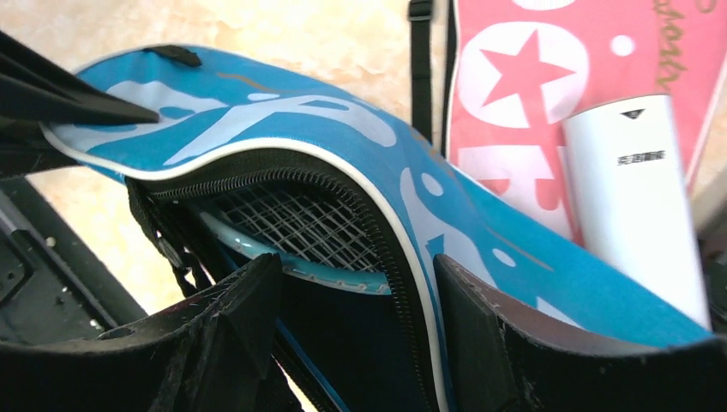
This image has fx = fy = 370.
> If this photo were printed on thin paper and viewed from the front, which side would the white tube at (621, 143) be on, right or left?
Right
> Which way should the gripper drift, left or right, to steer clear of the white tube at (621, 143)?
Left
